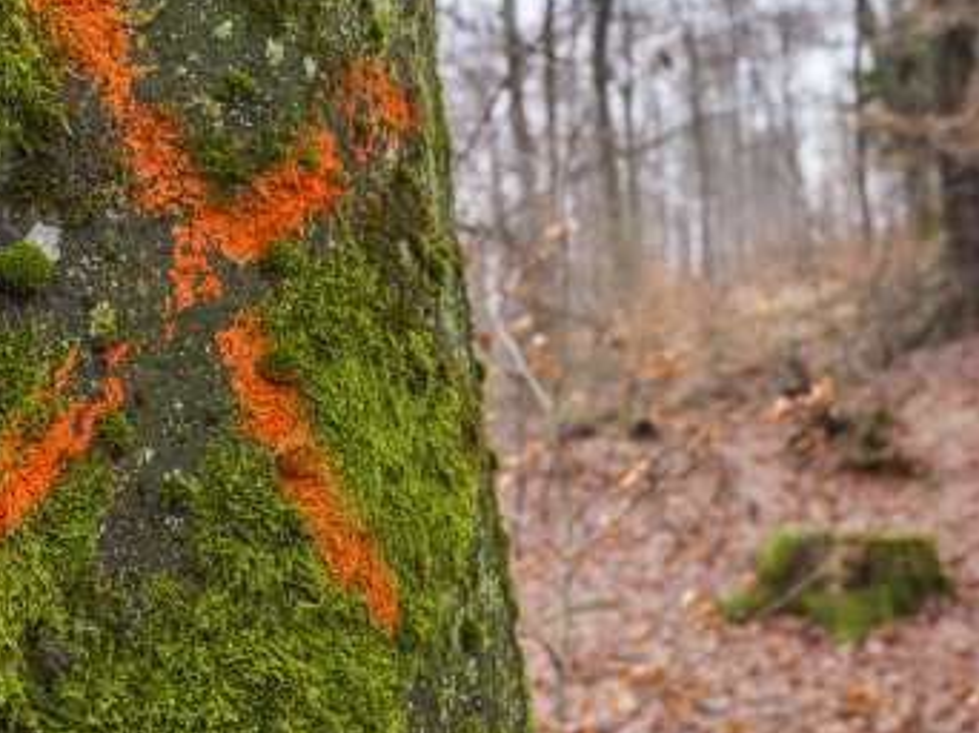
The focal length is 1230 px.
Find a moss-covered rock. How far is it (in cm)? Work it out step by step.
Pixel: (843, 579)
Opposite edges: (719, 602), (946, 574)
Size in pixels = sqrt((946 - 719)^2 + (602 - 574)^2) = 229 px
Physical size: about 55.0 cm
Distance = focal length * physical size / size in pixels = 1230 * 55.0 / 229 = 295.4 cm
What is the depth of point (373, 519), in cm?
68.2
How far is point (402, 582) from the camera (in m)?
0.687
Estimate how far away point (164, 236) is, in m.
0.654
